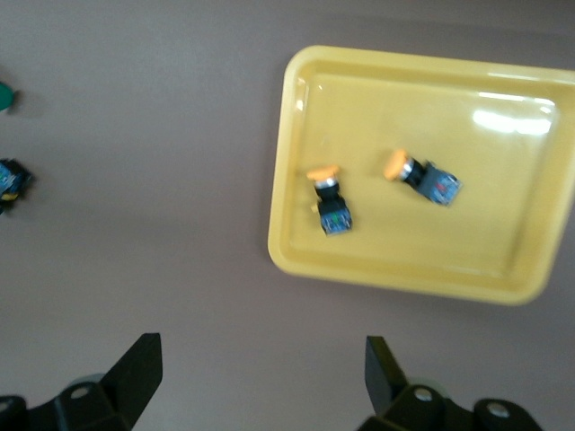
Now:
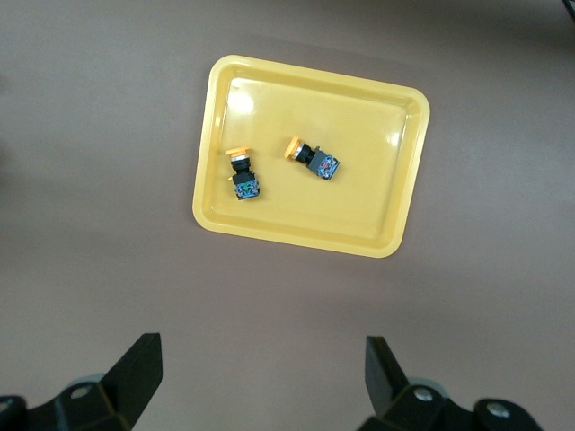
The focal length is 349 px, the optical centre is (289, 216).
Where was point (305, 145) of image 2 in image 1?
[414, 162]
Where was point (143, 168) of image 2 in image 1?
[204, 196]
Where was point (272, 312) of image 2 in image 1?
hidden
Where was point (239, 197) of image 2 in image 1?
[326, 232]
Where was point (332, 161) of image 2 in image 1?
[450, 180]
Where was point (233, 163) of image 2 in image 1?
[318, 190]
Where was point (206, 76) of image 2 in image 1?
[279, 77]
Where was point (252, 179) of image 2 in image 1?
[342, 207]
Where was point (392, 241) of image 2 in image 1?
[531, 284]
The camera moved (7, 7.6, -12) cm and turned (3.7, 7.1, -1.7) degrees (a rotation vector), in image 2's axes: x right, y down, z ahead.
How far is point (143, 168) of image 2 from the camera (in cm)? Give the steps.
Match in image 1: (204, 196)
Lens distortion: small
Without the rotation = (204, 196) rotated by (-3.7, -7.1, 1.7) degrees = (157, 215)
Parallax in y = 215 - 168 = 47 px
Pixels from centre = 215 - 216 = -1 px
Depth = (focal length * move down - pixels from centre * move ahead) / parallax = (349 * 7.6 - (-1) * (-12)) / 47 = (2652.4 - 12) / 47 = 2640.4 / 47 = 56.2 cm
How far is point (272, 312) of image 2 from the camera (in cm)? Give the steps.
Match in image 1: hidden, so can't triangulate
Depth by eye: about 59.4 cm
